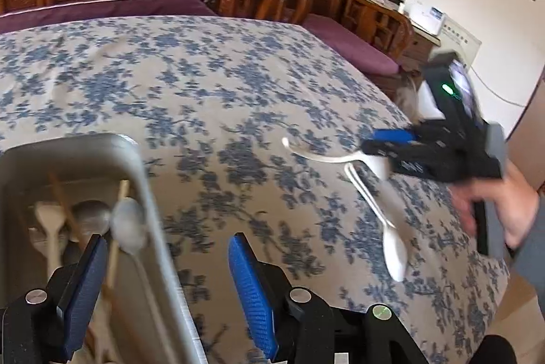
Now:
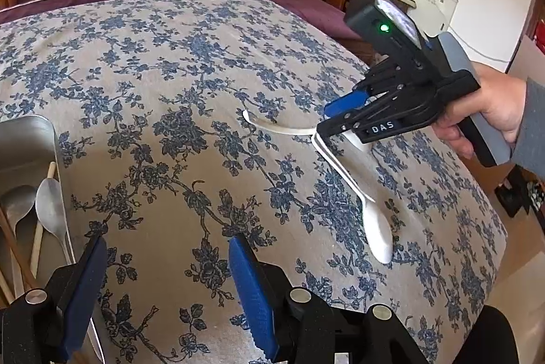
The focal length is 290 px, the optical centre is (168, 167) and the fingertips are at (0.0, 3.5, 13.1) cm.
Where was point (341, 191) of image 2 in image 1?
[376, 228]
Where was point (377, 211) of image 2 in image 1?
[396, 236]
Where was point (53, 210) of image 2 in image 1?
[131, 230]
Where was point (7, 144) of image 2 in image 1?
[79, 157]
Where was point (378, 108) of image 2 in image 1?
[415, 150]
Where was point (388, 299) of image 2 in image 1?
[408, 323]
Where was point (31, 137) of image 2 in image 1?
[107, 154]
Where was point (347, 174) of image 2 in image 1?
[379, 211]
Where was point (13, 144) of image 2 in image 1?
[86, 158]
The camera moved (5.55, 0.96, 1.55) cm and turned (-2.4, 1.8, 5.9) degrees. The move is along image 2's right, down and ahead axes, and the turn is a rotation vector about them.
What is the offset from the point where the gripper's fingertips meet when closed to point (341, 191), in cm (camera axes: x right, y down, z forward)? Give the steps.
Match in image 1: (376, 228)
Lens distortion: too large to triangulate
Estimated depth ≈ 24.4 cm
Right of the camera ≈ 16.7 cm
Down from the camera ≈ 2.3 cm
From the fingertips = (right, down, depth) - fingertips = (16.7, 2.3, 24.4) - (0.0, 3.5, 13.1) = (16.7, -1.2, 11.3) cm
Would the fingertips close on that exact spot? no
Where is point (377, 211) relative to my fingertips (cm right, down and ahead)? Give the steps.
Match in image 1: (396, 236)
Lens distortion: too large to triangulate
Estimated depth ≈ 20.7 cm
Right of the camera ≈ 18.6 cm
Down from the camera ≈ 3.9 cm
From the fingertips = (right, down, depth) - fingertips = (18.6, 3.9, 20.7) - (0.0, 3.5, 13.1) = (18.6, 0.4, 7.6) cm
Would the fingertips close on that exact spot? no
